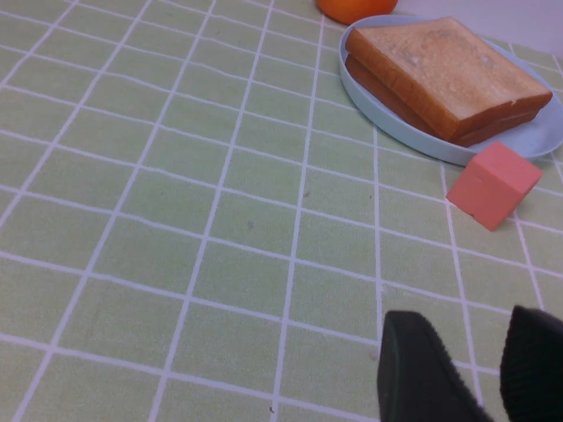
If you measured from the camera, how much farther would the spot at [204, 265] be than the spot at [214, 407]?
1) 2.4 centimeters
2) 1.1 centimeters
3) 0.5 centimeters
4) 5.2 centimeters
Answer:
4
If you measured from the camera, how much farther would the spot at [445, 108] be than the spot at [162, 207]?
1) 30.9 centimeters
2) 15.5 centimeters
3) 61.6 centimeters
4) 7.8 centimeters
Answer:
4
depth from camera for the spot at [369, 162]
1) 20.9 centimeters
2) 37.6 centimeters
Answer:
2
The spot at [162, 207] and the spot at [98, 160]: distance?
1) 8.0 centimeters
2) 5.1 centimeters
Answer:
2
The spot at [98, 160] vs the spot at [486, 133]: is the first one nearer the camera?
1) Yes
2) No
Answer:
1
